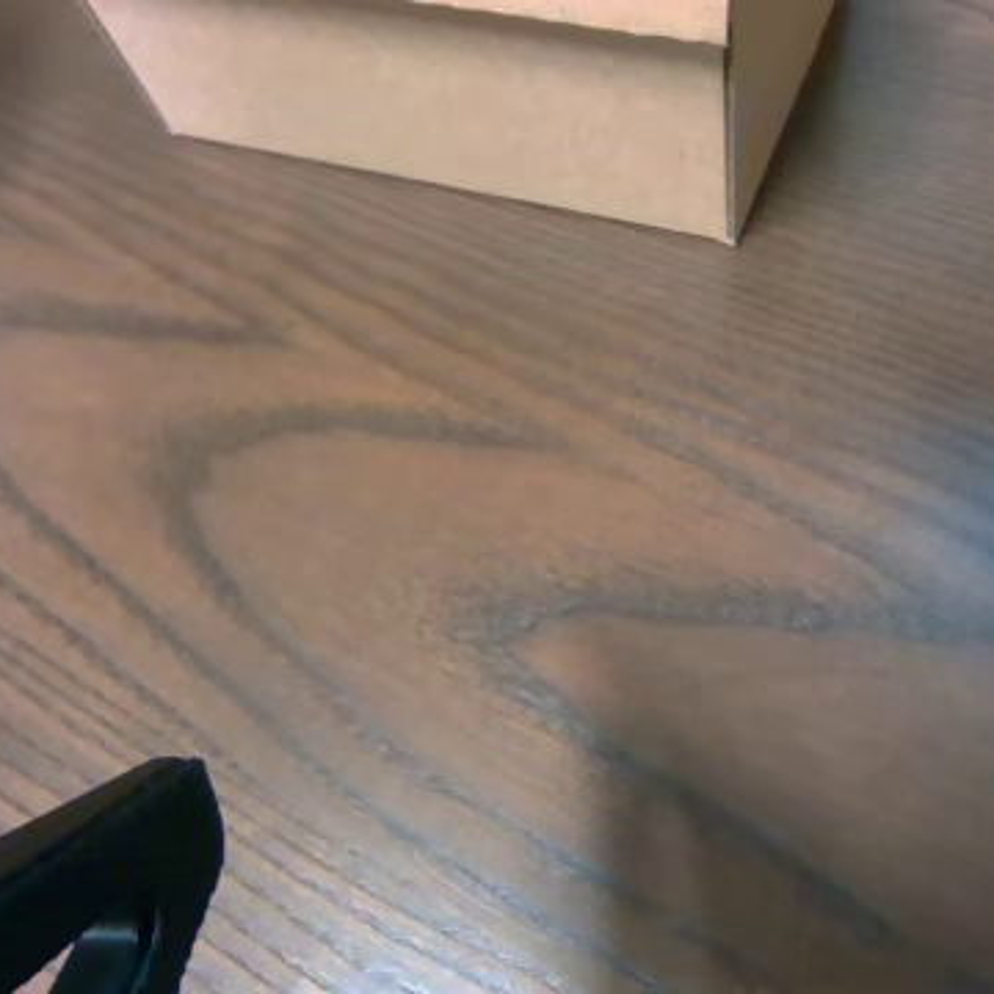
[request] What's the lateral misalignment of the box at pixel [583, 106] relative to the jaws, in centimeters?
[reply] 1.1 cm left
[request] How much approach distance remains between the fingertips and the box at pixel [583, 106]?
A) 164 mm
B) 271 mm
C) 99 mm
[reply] A
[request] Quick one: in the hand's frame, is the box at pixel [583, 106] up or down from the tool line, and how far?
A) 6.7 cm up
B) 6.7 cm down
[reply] A
